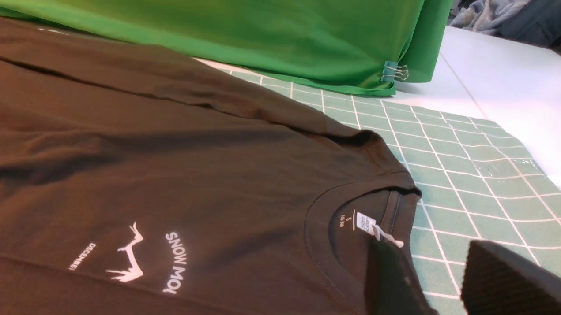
How far into the scene is the spot at pixel [210, 102], counting from the camera? Tell me briefly.
Estimated at 50.8 centimeters.
Which is nearer to the camera, would you say: the spot at pixel [401, 128] or the spot at pixel [516, 52]? Answer in a sentence.
The spot at pixel [401, 128] is closer to the camera.
Using depth, how far is the spot at pixel [516, 52] from the spot at pixel [295, 176]? Answer in a sentence.
The distance is about 102.8 centimeters.
What's the camera depth reading for the spot at pixel [294, 13]? Answer in a sentence.
The spot at pixel [294, 13] sits about 61.4 centimeters away.
What is the distance between the camera and the spot at pixel [295, 176]? Tell me briefly.
Roughly 41.9 centimeters from the viewpoint.
how far between the spot at pixel [242, 81] and the spot at pixel [294, 13]
Tell me briefly.
About 14.4 centimeters.
Can you tell how far the spot at pixel [242, 81] is from the camera? Tell me briefly.
Roughly 56.2 centimeters.
